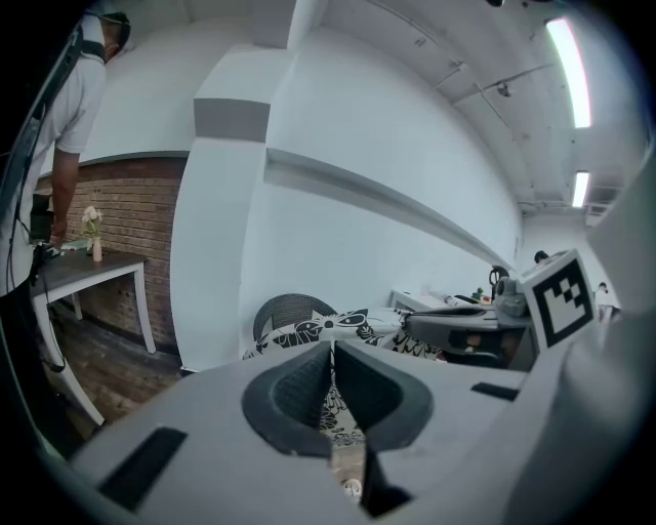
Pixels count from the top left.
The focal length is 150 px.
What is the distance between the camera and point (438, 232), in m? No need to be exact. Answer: Close to 1.38 m.
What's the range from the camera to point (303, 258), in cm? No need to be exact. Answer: Maybe 101 cm.
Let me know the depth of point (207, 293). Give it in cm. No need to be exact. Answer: Estimated at 69 cm.
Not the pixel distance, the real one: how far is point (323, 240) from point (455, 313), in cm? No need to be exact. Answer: 92 cm or so.
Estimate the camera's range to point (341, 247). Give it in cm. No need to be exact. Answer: It's roughly 108 cm from the lens.
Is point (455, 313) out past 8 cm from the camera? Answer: Yep
